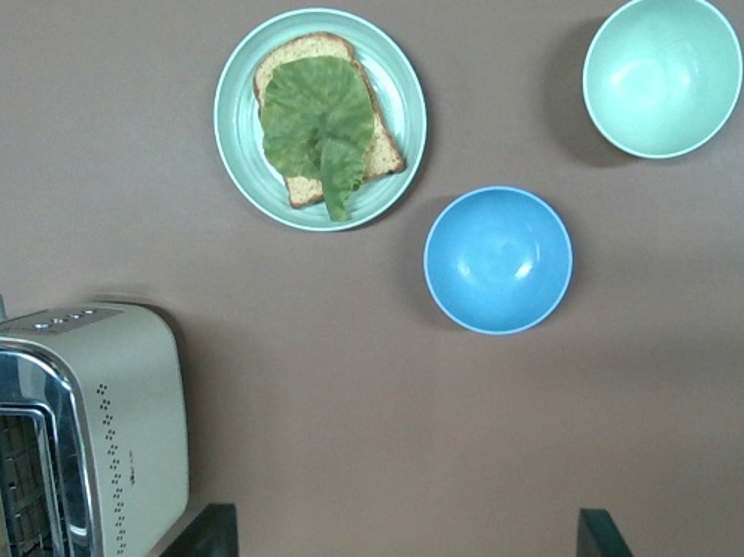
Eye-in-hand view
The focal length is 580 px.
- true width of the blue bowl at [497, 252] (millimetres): 135
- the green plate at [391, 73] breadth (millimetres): 197
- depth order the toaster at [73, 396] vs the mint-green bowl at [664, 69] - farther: mint-green bowl
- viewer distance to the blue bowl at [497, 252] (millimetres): 566
